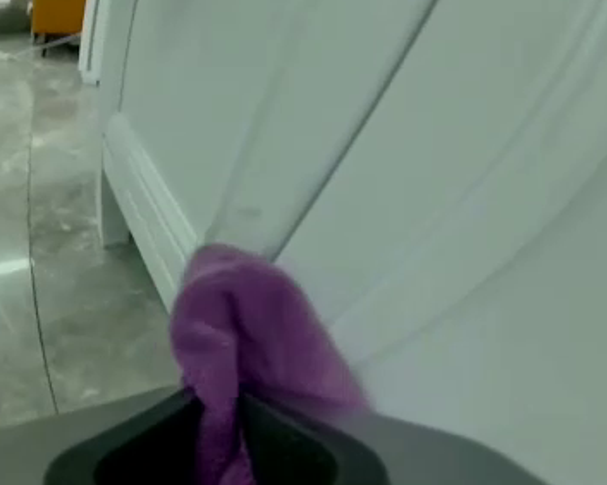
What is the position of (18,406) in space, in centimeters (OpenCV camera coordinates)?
(-32.4, 20.4, 15.2)

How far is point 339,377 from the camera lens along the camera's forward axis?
0.334 feet

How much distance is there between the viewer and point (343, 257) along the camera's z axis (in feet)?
0.268

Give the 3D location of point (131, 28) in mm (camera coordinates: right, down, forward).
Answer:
(-128, -187, 152)

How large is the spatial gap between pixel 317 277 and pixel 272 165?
42 mm

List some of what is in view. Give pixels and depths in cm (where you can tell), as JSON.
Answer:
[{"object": "cloth", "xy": [246, 334], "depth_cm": 9.7}, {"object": "door panel", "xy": [489, 162]}]

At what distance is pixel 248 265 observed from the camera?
0.102m

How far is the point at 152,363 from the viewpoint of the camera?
29.4cm

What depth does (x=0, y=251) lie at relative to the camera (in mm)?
237

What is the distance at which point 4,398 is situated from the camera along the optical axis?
144 mm

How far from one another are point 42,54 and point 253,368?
200.6cm

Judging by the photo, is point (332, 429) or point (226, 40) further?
point (226, 40)

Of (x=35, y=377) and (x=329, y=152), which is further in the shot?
(x=35, y=377)

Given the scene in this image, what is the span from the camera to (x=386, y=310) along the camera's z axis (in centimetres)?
7.6

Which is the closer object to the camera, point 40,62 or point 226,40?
point 226,40

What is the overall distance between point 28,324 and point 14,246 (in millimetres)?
159

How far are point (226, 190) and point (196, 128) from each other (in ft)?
0.131

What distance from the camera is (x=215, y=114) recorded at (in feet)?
0.351
